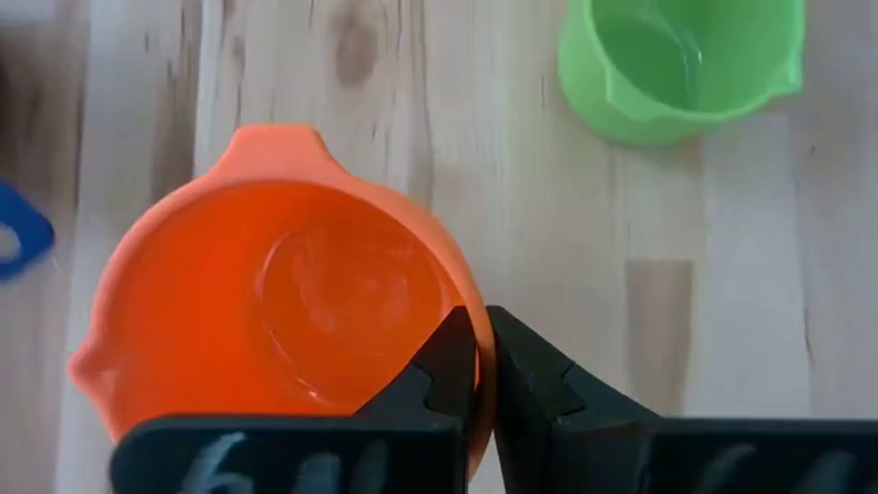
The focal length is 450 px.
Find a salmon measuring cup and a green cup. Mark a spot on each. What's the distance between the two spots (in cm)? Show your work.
Salmon measuring cup: at (284, 281), depth ≈ 13.1 cm
Green cup: at (675, 63), depth ≈ 20.0 cm
Difference in the image plane ≈ 18.0 cm
Depth difference = 20.0 − 13.1 = 6.9 cm
Total distance = √(difference in the image plane² + depth difference²) = √(18.0² + 6.9²) = 19.3 cm
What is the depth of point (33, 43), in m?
0.18
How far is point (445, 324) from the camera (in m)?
0.09
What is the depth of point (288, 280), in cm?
13.2
